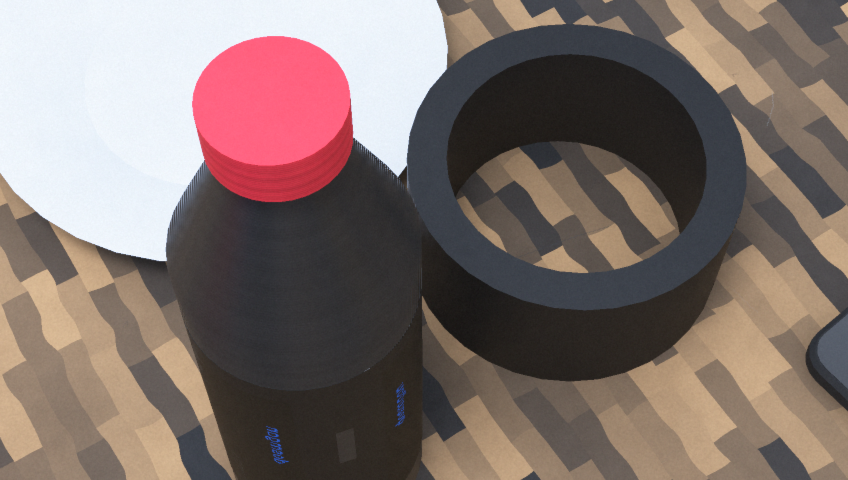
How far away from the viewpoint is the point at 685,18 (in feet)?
1.663

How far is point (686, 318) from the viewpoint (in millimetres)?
432

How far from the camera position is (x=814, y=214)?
467 mm

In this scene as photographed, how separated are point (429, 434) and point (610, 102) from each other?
120 mm

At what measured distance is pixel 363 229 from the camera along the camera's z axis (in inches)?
11.66

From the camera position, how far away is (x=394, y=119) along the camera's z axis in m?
0.470

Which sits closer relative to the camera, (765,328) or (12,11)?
(765,328)

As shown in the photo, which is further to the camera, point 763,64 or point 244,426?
point 763,64

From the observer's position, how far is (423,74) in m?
0.477

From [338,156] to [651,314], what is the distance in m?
0.160

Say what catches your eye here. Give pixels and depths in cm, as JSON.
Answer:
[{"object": "bottle", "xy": [299, 273], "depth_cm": 29.2}]

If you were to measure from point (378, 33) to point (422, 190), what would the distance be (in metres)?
0.095

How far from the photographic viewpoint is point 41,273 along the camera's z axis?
1.497ft

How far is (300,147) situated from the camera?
26.7 cm

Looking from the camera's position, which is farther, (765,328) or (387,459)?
(765,328)

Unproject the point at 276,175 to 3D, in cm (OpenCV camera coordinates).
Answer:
(-2.7, -1.2, 26.8)

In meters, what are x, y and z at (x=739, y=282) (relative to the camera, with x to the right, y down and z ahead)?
(0.100, 0.013, 0.455)

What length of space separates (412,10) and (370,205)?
0.206 metres
